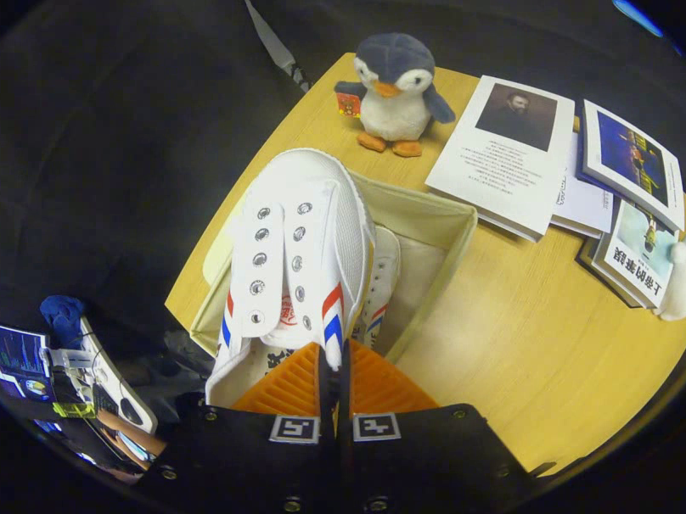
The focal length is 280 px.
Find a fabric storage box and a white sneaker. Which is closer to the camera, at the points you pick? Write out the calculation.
Fabric storage box: at (430, 220), depth ~ 28.1 cm
White sneaker: at (306, 240), depth ~ 13.6 cm
Compare the depths: 13.6 < 28.1
Answer: white sneaker
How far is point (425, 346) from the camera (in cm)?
35.3
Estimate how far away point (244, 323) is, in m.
0.13
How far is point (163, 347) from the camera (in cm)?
100.6
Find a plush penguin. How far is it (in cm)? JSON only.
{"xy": [404, 102], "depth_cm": 33.4}
